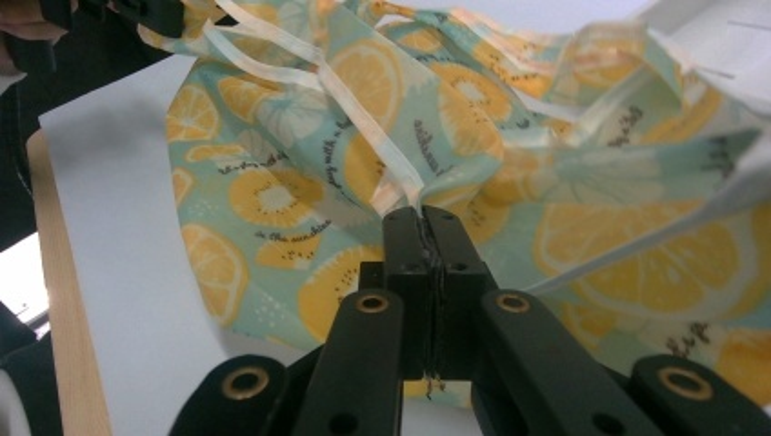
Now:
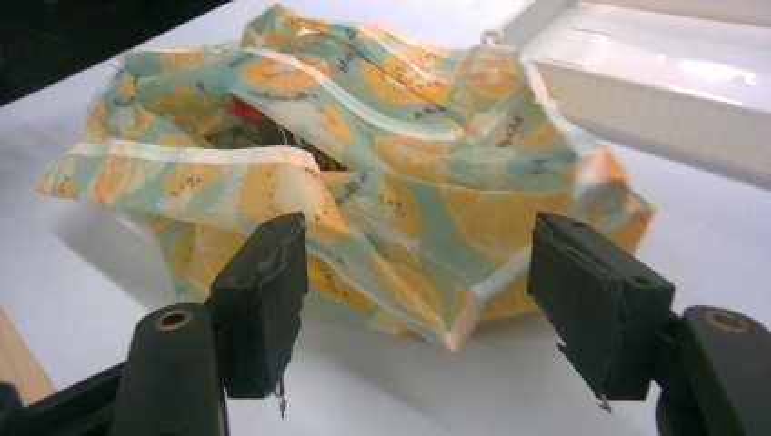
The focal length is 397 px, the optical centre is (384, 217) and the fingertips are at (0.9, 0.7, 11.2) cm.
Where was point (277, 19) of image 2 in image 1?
[361, 4]
